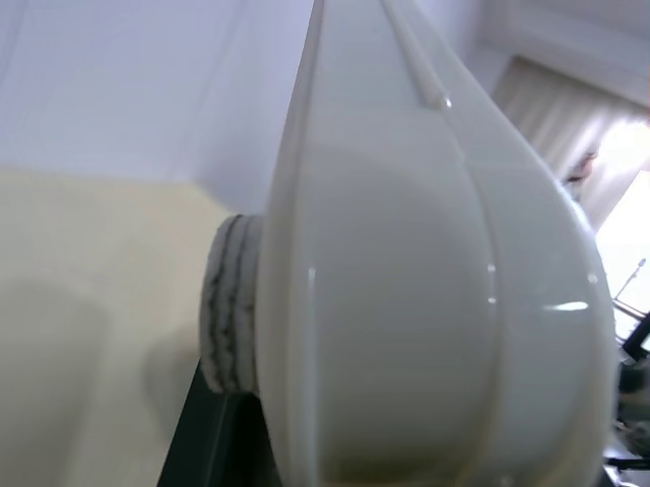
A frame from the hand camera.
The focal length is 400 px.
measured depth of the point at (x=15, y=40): 43 cm
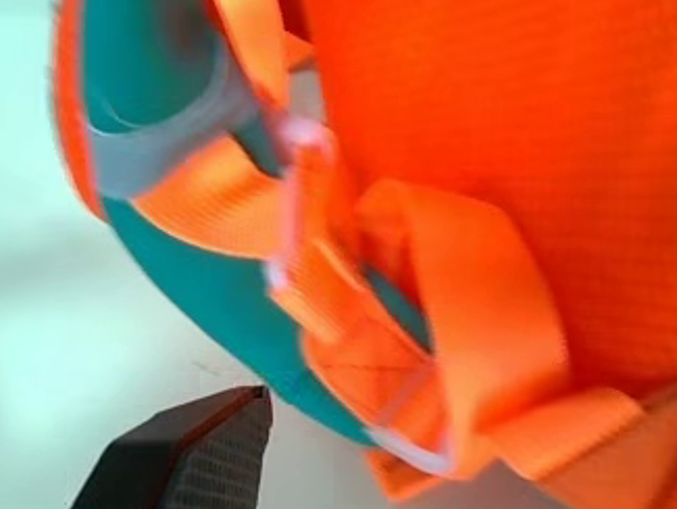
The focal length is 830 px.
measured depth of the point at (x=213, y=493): 8 cm
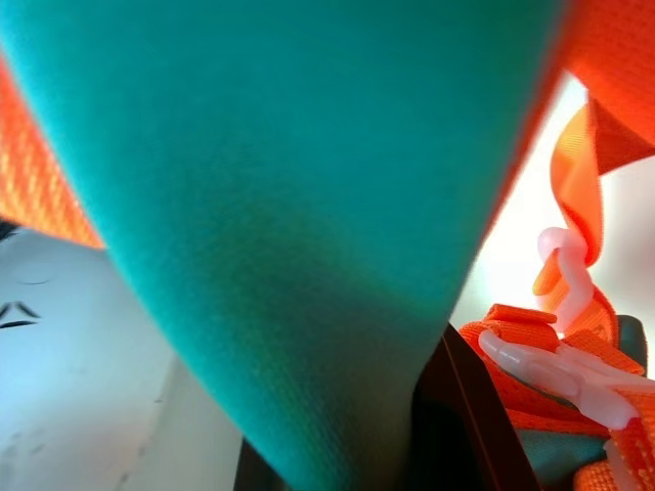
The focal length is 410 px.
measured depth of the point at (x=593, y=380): 9 cm
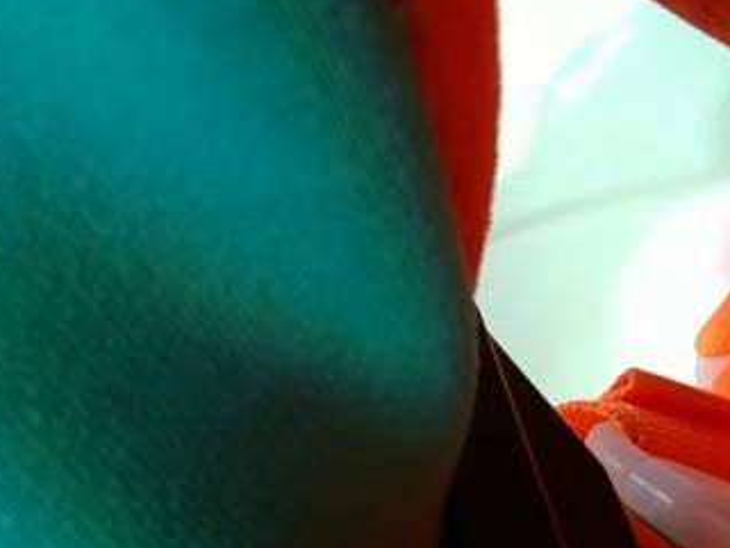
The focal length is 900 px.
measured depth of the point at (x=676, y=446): 13 cm
